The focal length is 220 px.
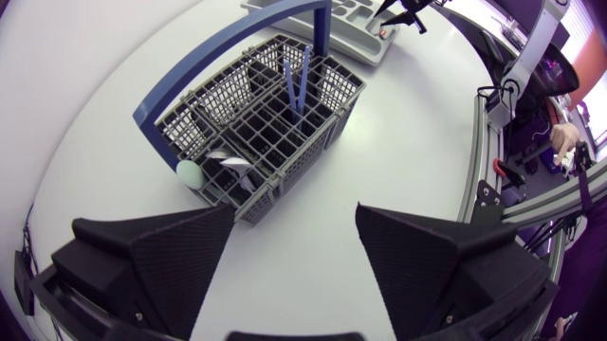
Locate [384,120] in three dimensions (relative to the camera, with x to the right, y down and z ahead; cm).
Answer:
(16.3, -6.1, 36.2)

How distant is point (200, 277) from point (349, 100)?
213mm

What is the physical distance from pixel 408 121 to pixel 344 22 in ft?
0.872

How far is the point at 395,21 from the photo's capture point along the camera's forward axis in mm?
400

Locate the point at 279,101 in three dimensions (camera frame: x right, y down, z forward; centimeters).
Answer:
(-1.6, -5.6, 22.4)

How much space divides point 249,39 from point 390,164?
1.318 ft

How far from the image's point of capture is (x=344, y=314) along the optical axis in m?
0.236

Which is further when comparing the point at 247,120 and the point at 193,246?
the point at 247,120

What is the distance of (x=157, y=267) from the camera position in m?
0.047

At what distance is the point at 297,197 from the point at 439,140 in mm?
297

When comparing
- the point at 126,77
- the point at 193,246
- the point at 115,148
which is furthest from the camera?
the point at 126,77

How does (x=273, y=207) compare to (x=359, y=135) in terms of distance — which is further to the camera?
(x=359, y=135)

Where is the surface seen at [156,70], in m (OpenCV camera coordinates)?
(-0.329, -0.200, 0.406)

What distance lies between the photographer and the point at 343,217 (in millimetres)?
294

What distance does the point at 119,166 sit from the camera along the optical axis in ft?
1.020

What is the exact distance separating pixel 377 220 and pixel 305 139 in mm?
131

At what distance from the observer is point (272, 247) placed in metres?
0.275

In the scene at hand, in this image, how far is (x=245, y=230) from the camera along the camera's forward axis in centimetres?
28.3

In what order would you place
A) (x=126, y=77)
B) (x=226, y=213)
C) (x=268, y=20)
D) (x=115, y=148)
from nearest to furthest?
(x=226, y=213) → (x=268, y=20) → (x=115, y=148) → (x=126, y=77)

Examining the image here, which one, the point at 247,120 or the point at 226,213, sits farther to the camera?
the point at 247,120

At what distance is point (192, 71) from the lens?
121mm

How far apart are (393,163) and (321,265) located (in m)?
0.198

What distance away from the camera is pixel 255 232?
11.13 inches
